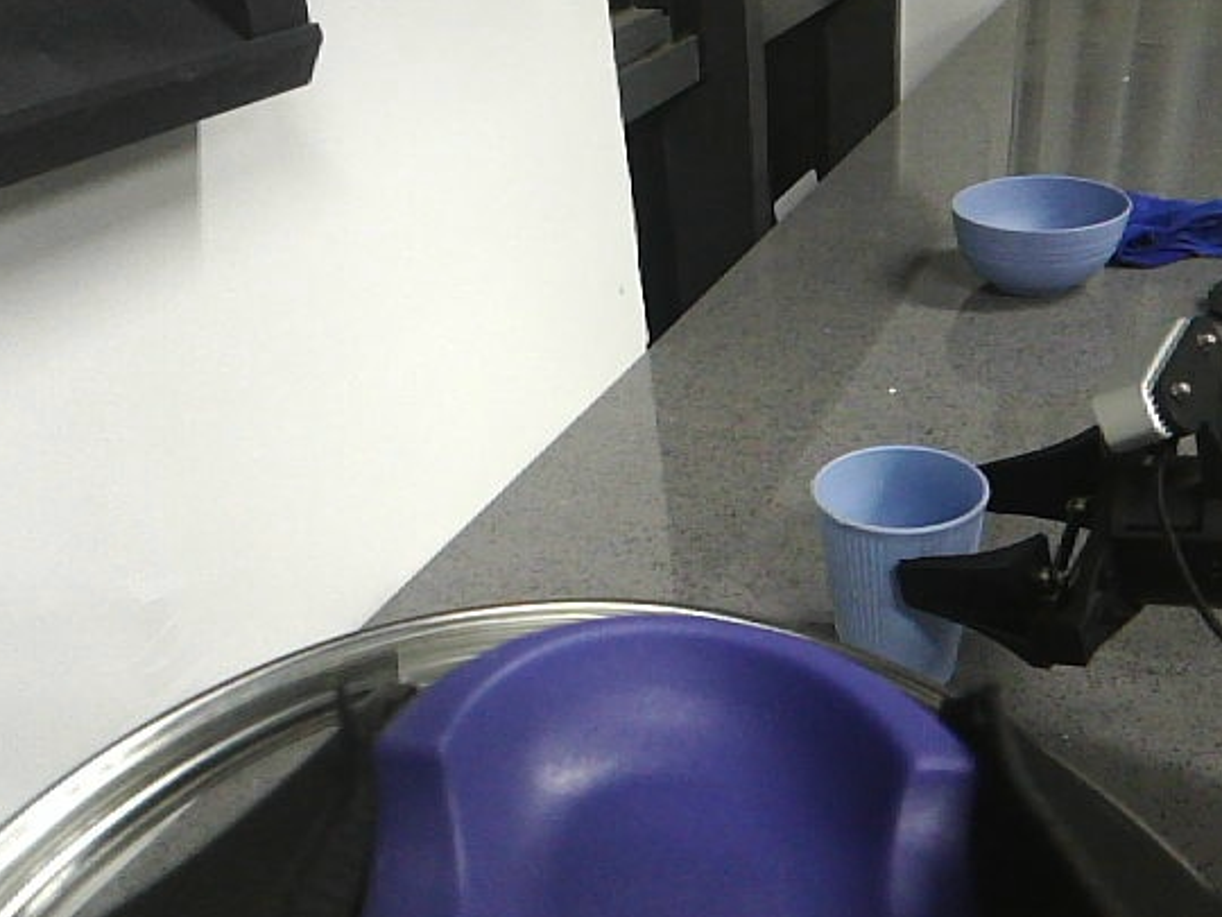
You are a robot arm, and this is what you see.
In a right-to-left scan of the image, is the light blue cup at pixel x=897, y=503 met after or before the midpoint? Answer: before
If you stood in front of the camera looking at it, would the light blue cup be on your left? Answer: yes
